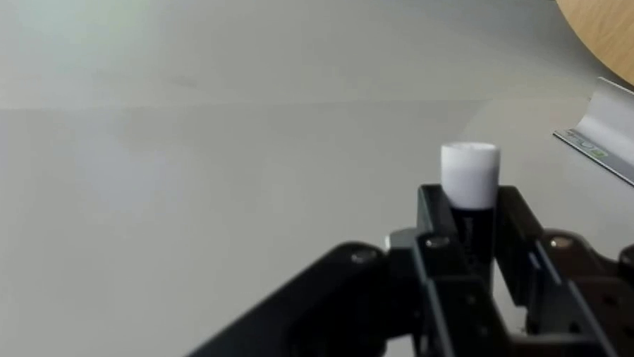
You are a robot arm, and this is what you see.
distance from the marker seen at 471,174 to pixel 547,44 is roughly 77.3 cm
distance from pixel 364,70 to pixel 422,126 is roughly 18.2 cm
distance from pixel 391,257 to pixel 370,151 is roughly 25.9 cm
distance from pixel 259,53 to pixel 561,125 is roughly 34.4 cm
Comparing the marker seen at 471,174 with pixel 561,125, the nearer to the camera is the marker seen at 471,174.
